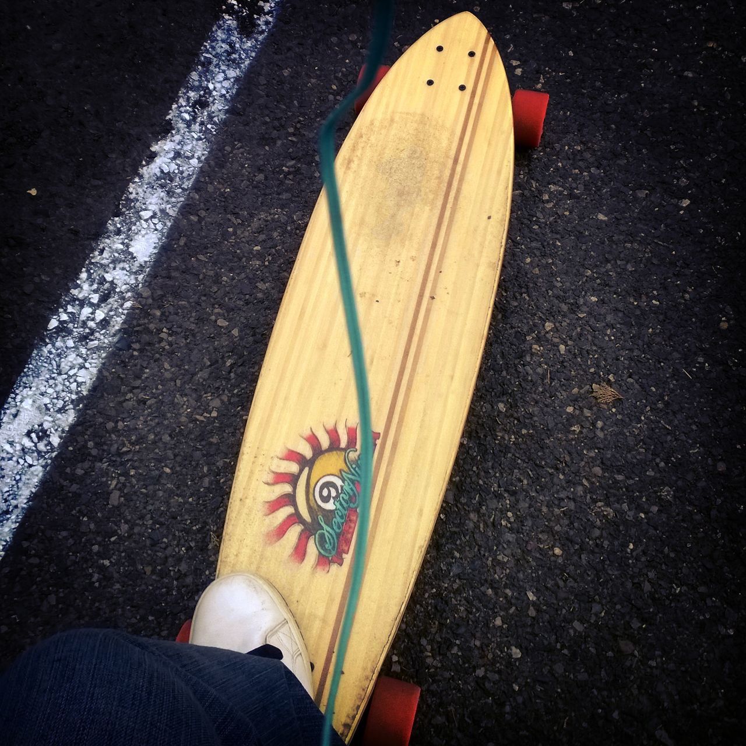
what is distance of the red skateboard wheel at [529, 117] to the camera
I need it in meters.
1.08 metres
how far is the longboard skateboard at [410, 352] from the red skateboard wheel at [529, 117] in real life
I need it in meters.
0.36 metres
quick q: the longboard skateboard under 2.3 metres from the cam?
Yes
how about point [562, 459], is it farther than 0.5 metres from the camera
Yes
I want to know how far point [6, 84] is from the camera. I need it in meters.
1.12 metres
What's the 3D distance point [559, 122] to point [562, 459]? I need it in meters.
0.46 metres
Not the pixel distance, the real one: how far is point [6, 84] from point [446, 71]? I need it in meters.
0.60 metres
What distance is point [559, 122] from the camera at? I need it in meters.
1.13 metres
